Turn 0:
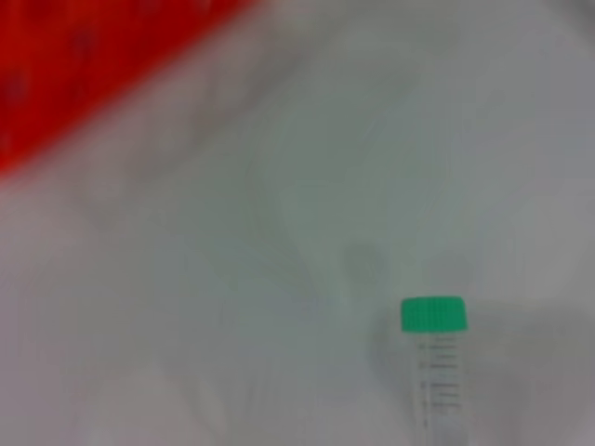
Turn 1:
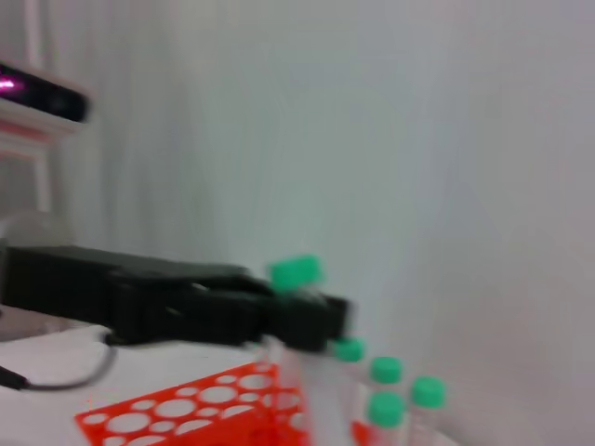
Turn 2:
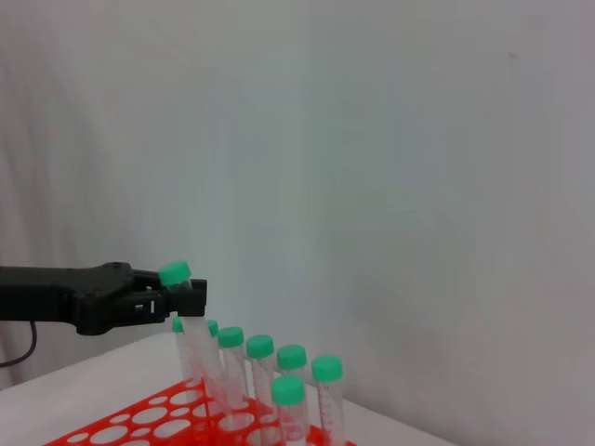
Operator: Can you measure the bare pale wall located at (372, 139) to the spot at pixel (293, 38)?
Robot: 128 millimeters
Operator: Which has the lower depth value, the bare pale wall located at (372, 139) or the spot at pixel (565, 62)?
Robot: the spot at pixel (565, 62)
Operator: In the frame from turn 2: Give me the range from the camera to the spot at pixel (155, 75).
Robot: 698 millimeters
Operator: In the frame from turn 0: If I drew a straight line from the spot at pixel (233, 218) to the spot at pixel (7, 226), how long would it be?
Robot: 127 millimeters
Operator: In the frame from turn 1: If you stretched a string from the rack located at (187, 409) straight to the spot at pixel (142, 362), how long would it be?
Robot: 187 millimeters
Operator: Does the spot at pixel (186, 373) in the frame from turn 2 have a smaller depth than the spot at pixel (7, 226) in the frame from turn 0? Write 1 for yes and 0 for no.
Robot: 0
